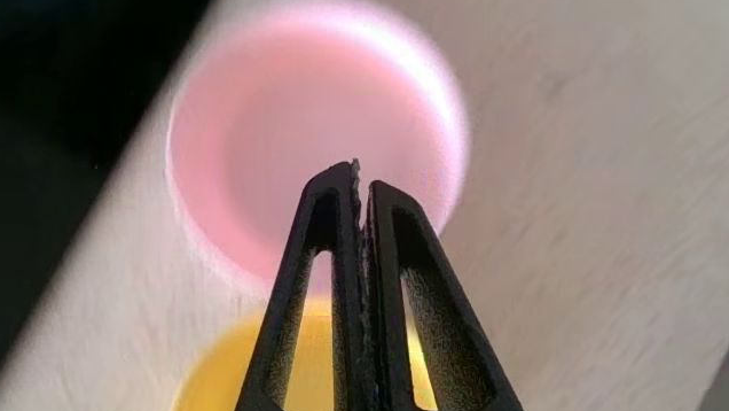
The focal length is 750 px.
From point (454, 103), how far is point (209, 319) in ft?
0.471

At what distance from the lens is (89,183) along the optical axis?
33.1cm

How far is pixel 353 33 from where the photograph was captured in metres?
0.328

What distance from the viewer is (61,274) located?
1.081 feet

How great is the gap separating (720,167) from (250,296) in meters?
0.219

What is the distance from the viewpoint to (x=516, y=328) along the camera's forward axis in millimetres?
334

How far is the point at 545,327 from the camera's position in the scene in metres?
0.335

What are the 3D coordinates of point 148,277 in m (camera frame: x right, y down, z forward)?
(-0.099, 0.033, 0.333)

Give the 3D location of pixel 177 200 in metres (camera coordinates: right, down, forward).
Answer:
(-0.078, -0.002, 0.306)

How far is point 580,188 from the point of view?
344 mm

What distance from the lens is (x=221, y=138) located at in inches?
13.12

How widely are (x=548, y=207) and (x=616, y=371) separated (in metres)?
0.077

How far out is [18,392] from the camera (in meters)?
0.323

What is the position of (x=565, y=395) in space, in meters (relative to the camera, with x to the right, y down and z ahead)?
(0.086, 0.083, 0.333)

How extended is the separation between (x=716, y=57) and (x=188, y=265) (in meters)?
0.258

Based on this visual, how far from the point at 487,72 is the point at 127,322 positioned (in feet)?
0.649

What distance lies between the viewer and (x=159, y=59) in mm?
338

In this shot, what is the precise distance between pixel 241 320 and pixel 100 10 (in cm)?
15.7
